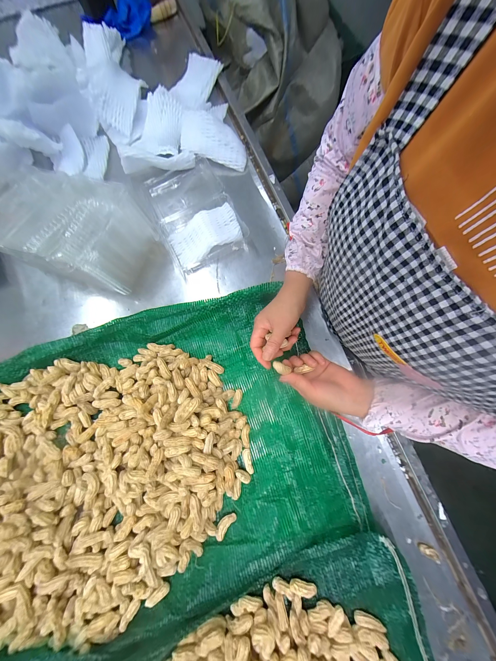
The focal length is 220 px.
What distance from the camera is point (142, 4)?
575 mm

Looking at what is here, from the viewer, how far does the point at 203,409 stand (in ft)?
1.212

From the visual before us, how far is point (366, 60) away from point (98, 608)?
2.648 ft

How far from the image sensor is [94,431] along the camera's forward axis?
1.323ft

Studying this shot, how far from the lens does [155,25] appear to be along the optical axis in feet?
2.072

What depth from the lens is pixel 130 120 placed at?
51.8cm

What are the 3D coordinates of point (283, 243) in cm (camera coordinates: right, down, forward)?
(8.1, -19.8, 48.9)

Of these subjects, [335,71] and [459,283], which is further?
[335,71]

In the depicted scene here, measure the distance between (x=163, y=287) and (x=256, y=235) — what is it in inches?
9.53

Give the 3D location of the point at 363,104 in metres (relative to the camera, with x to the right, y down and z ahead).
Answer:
(0.118, -0.230, 0.219)

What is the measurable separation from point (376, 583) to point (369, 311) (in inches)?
16.93

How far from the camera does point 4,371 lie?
396mm

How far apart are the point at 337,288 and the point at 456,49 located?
0.588 feet

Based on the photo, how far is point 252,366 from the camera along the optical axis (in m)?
0.427

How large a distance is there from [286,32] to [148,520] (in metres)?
1.163

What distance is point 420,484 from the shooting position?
0.362 meters

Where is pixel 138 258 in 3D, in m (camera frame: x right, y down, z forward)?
(-0.231, -0.151, 0.453)

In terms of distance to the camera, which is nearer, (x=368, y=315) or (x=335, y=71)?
(x=368, y=315)

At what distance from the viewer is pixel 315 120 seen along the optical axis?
801mm

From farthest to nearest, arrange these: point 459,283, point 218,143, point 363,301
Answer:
point 218,143 > point 363,301 > point 459,283

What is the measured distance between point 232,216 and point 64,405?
1.636 feet

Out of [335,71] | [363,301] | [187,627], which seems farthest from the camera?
[335,71]

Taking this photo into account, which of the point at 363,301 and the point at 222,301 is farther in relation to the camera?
the point at 222,301
